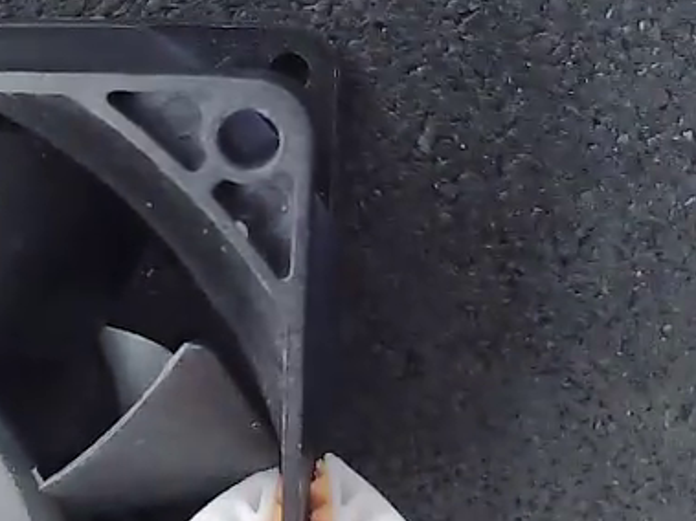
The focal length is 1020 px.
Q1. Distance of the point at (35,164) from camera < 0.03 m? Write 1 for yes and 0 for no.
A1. 0

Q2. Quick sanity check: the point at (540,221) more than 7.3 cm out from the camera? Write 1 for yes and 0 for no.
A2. 1

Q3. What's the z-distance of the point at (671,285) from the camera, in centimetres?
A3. It's about 10.9 cm away.

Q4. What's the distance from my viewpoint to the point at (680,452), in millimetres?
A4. Around 116 mm.

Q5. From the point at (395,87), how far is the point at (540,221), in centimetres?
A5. Estimated: 2.1 cm.

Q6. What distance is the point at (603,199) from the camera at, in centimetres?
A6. Roughly 10.7 cm.

